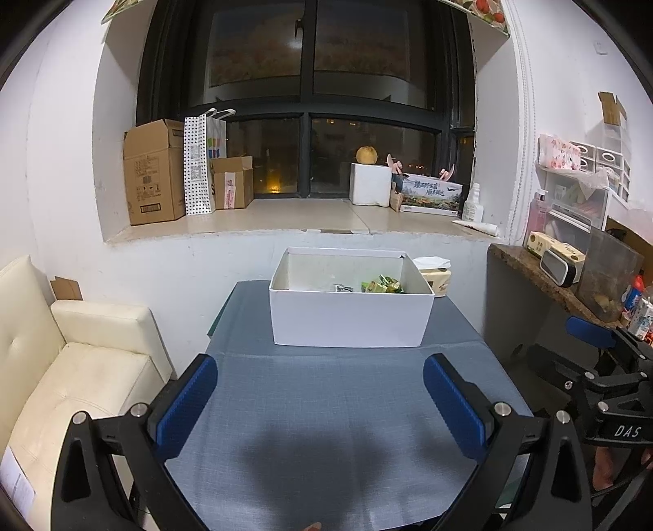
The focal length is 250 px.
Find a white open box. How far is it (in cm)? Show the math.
Pixel: (347, 319)
Opposite edges: (269, 296), (433, 300)
Size in the image = √((433 − 269)² + (300 − 296)²) = 164 px
True size ≈ 28.4 cm
Depth = focal length × true size / size in the image = 250 × 28.4 / 164 = 43.3 cm
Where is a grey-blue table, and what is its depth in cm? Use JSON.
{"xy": [326, 408], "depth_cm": 34.1}
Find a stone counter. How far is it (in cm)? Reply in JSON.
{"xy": [538, 274], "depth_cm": 53.3}
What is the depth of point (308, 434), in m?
0.30
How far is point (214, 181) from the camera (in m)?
0.89
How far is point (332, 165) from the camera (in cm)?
114.1
